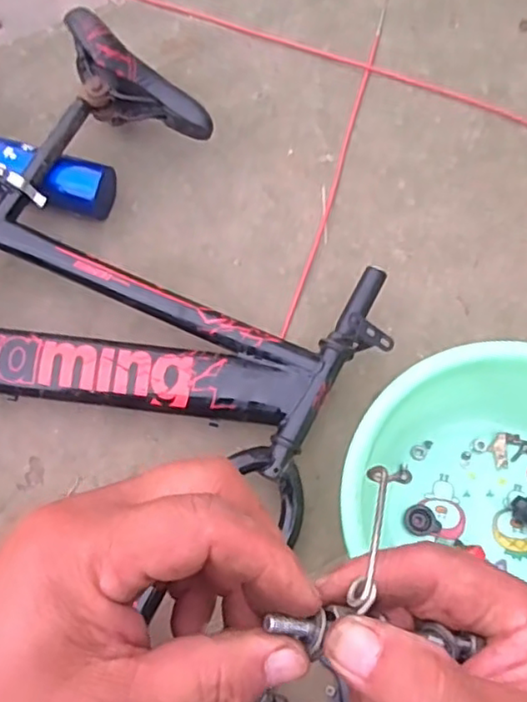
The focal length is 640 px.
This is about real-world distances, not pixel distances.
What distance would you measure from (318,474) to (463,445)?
180 millimetres

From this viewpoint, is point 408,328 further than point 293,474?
Yes

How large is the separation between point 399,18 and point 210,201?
1.321 feet

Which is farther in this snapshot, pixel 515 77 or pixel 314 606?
pixel 515 77

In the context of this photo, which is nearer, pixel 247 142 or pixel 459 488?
pixel 459 488

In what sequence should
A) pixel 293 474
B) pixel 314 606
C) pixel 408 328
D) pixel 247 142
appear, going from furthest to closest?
1. pixel 247 142
2. pixel 408 328
3. pixel 293 474
4. pixel 314 606

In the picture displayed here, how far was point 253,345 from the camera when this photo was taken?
0.742 metres

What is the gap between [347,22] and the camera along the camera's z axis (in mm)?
998

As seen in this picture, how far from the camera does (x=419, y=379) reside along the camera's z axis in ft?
2.261

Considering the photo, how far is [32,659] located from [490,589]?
14.4cm

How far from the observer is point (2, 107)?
0.898 m

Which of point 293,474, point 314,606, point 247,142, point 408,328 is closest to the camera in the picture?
point 314,606

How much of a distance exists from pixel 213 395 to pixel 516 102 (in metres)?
0.616

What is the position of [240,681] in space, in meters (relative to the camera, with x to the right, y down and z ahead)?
(-0.007, 0.096, 0.178)

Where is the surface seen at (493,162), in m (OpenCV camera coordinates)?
(0.311, -0.255, 0.924)

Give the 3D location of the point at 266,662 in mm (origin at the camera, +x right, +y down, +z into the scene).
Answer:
(1, 93, 183)

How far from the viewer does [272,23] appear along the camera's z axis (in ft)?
3.260

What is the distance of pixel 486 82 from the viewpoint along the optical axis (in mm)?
965

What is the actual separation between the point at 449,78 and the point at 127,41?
46.0cm

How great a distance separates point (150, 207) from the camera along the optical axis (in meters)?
0.882

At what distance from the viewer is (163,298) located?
74.6 centimetres

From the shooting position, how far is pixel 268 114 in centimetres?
93.9

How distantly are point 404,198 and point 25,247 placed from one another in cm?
50.2
